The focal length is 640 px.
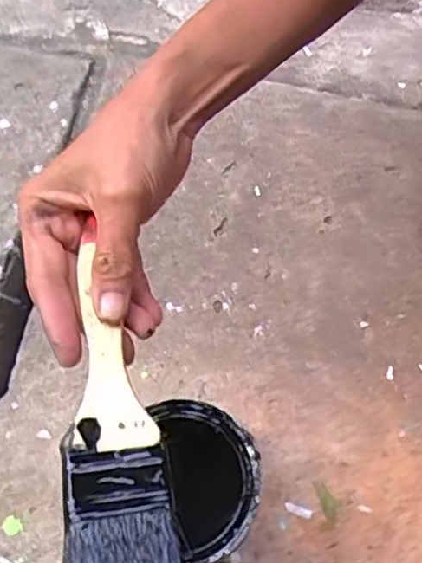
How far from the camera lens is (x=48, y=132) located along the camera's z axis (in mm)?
606

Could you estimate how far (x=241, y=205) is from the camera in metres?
0.581

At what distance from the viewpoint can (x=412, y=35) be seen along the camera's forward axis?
664 mm

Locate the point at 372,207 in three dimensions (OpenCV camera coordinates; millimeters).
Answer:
(146, -67, 572)

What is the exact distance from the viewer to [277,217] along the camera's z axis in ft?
1.882

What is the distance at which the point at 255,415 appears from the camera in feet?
1.761

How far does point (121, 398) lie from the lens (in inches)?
11.60

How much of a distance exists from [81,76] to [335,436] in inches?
16.09

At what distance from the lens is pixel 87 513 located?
0.273 meters

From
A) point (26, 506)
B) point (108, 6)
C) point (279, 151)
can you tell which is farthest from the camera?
point (108, 6)

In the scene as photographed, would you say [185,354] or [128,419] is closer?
[128,419]

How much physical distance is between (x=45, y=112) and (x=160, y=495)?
433mm

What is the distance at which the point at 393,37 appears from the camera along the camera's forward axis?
662mm

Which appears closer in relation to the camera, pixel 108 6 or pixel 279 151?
pixel 279 151

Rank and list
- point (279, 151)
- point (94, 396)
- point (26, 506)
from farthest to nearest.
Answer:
point (279, 151)
point (26, 506)
point (94, 396)

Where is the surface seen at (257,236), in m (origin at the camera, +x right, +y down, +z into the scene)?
(0.042, -0.041, 0.572)

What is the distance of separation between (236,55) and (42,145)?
0.308m

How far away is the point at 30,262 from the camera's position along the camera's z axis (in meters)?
0.310

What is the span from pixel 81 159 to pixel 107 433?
129mm

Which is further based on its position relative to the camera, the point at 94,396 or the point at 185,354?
the point at 185,354

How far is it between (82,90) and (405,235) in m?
0.333

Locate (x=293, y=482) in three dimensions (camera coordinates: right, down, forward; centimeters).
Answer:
(6.7, 16.2, 52.1)

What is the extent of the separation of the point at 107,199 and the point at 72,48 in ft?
1.371
